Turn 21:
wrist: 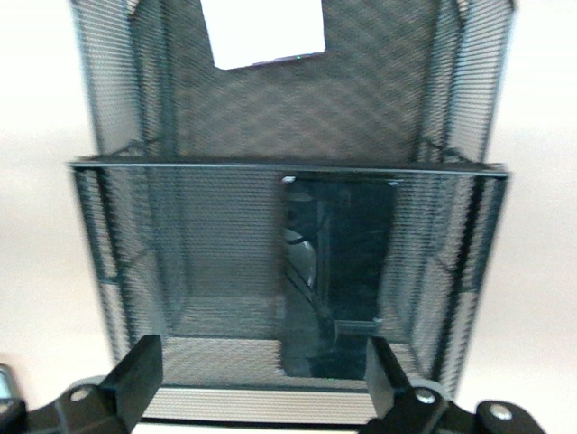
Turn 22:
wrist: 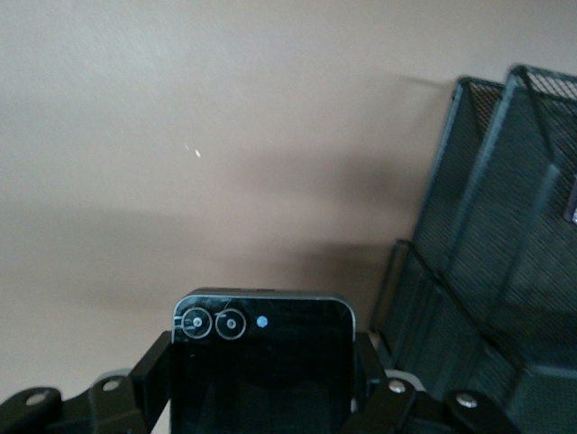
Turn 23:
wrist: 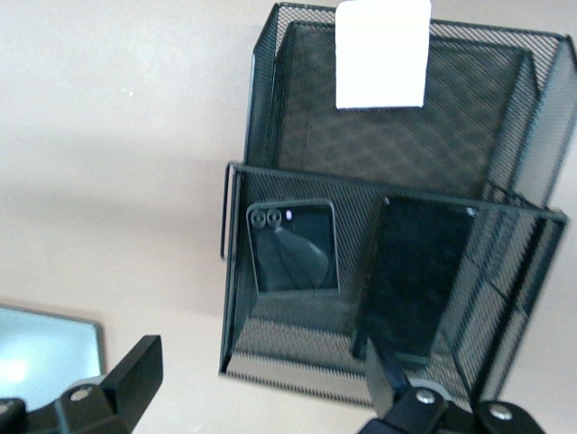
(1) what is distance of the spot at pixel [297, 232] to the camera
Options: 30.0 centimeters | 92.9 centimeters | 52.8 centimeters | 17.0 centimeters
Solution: 30.0 centimeters
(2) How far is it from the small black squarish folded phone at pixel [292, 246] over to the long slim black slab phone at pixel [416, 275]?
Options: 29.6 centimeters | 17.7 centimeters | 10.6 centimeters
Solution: 10.6 centimeters
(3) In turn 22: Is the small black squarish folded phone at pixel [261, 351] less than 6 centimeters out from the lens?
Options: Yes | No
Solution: No
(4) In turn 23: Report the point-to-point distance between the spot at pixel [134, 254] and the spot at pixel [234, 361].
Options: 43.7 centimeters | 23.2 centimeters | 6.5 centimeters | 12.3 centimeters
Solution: 23.2 centimeters
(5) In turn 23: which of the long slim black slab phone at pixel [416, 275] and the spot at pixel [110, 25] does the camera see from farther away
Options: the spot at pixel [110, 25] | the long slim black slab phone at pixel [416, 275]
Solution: the spot at pixel [110, 25]
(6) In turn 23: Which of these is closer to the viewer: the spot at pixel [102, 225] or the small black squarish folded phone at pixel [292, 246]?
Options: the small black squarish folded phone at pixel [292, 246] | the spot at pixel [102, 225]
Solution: the small black squarish folded phone at pixel [292, 246]
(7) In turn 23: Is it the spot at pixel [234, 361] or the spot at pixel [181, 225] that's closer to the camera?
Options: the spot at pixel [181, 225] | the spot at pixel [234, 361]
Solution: the spot at pixel [234, 361]
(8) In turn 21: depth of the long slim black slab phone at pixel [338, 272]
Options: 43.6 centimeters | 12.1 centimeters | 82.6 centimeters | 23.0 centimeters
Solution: 23.0 centimeters
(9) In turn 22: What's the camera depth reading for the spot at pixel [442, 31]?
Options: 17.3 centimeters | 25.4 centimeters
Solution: 25.4 centimeters
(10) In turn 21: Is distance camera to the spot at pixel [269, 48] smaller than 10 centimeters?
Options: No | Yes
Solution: No
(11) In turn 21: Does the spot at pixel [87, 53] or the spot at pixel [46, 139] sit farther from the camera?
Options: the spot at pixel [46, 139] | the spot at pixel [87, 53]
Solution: the spot at pixel [46, 139]
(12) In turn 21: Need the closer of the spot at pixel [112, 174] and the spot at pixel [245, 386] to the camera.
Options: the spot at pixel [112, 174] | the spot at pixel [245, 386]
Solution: the spot at pixel [112, 174]
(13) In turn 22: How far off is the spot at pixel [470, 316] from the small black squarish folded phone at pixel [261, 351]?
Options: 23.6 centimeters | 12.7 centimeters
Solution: 12.7 centimeters
